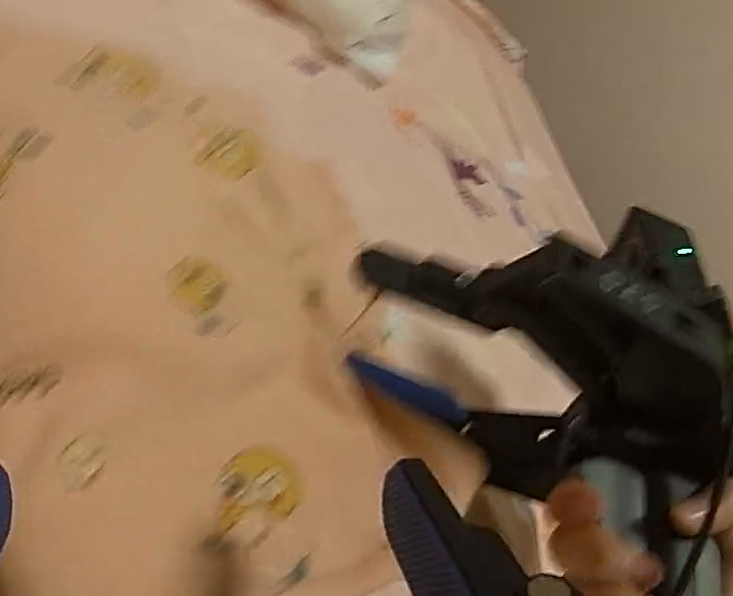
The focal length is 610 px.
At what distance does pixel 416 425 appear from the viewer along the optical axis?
0.247 meters

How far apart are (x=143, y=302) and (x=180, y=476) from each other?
2.06 inches

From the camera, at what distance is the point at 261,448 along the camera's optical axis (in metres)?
0.179

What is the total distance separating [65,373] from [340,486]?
0.098m

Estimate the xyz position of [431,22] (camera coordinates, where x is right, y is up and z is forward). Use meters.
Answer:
(0.095, 0.335, 0.701)

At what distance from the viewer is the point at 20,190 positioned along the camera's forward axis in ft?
0.535

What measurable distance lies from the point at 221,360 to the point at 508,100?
0.705 metres

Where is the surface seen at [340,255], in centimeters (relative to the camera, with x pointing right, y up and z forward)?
(-1.2, 2.1, 29.8)

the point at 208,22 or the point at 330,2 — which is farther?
the point at 330,2

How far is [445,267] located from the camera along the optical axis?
0.659ft

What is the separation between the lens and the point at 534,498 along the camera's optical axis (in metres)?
0.253

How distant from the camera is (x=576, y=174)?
1.360 m

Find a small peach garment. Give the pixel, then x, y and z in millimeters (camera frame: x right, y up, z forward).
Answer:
(143, 296), at (-65, 1, 172)

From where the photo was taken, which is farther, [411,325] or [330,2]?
[330,2]

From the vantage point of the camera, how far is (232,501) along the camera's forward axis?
0.163 meters

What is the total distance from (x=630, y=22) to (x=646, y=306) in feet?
4.581

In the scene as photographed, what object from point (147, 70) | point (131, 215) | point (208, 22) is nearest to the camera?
point (131, 215)

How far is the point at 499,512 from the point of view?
292 millimetres
